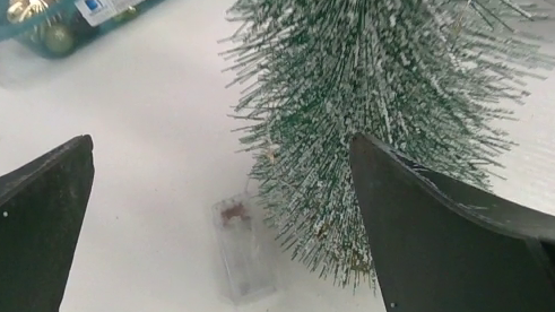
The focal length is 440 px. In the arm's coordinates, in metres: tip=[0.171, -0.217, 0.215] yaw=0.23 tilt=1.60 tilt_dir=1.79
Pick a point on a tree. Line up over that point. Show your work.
Tree: pixel (382, 10)
Going straight down, the gripper lands at: (326, 310)
Offset right in the image ≈ 0.062 m
Offset up in the image ≈ 0.032 m
Image right, in the arm's axes = (cos(yaw), sin(yaw)) = (cos(0.23), sin(0.23)) = (0.974, 0.228)
Image up, in the arm's axes = (-sin(yaw), cos(yaw)) = (-0.228, 0.974)
Move = offset right × image right + offset up × image up = 0.062 × (0.974, 0.228) + 0.032 × (-0.228, 0.974) = (0.053, 0.045) m
Target = tip + move = (0.171, -0.217) + (0.053, 0.045) = (0.224, -0.172) m
Distance to move = √(0.053² + 0.045²) = 0.070 m
Lined up already (within 0.02 m)? 0.070 ≥ 0.02, so no
